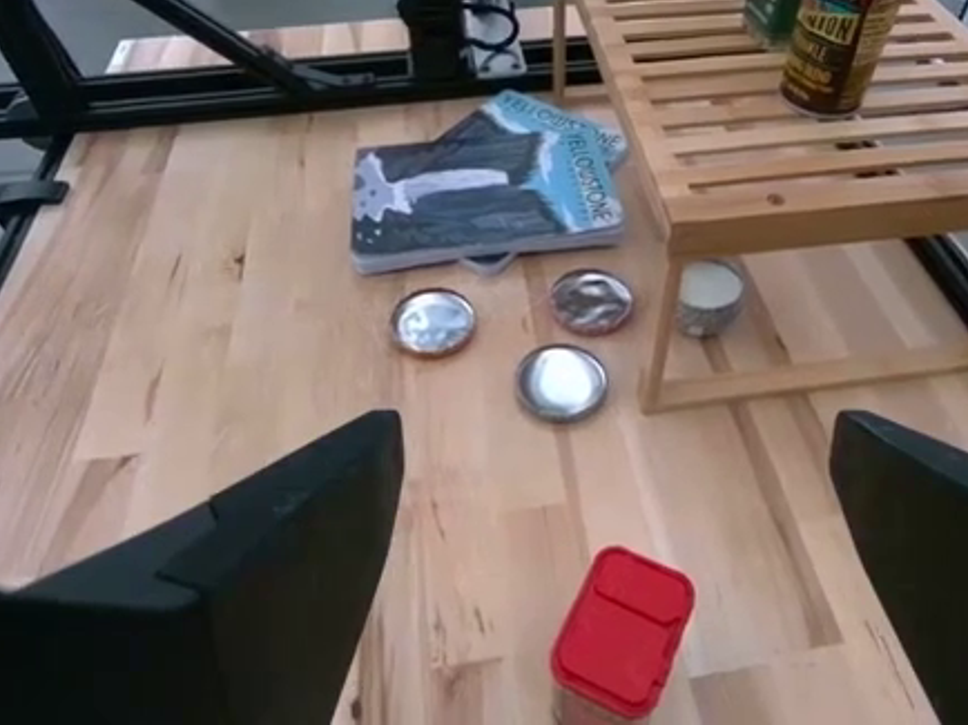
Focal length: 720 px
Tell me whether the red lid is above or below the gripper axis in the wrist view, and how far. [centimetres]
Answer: 18.1 down
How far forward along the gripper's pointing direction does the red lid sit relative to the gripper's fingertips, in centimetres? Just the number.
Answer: 14.0
